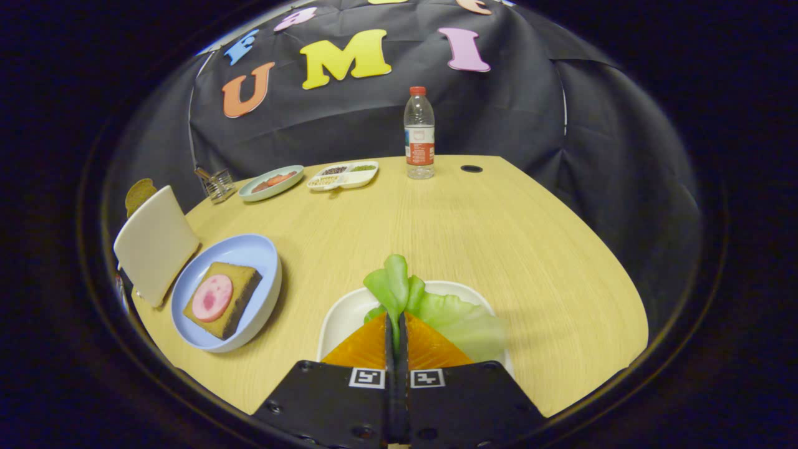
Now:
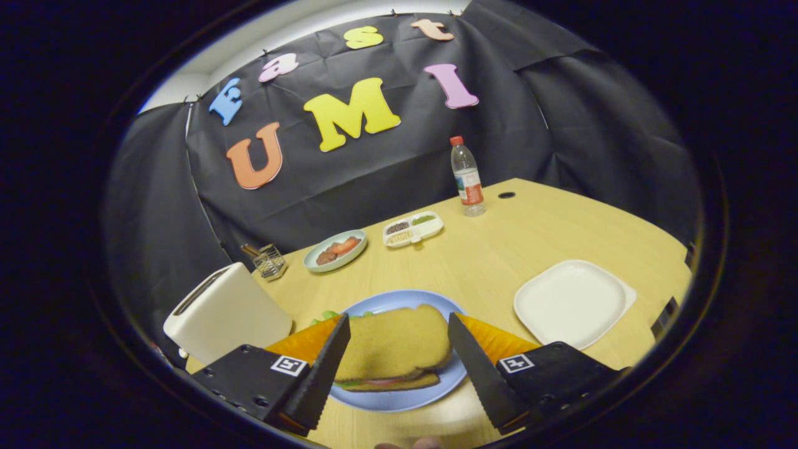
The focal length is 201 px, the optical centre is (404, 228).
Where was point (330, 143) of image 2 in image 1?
[313, 82]
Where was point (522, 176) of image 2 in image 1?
[510, 158]
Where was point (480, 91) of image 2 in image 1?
[497, 63]
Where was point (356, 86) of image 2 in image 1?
[357, 35]
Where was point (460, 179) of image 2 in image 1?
[407, 133]
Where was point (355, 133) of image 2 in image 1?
[340, 76]
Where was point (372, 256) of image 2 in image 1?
[292, 194]
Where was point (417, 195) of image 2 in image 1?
[383, 145]
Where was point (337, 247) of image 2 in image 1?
[275, 179]
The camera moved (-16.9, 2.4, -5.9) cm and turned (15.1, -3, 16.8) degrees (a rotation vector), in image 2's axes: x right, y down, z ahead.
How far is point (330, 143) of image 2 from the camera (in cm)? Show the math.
Match in image 1: (313, 82)
Lens distortion: too large to triangulate
Depth ≈ 72.4 cm
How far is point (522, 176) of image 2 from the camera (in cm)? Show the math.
Match in image 1: (510, 158)
Lens distortion: too large to triangulate
Depth ≈ 81.5 cm
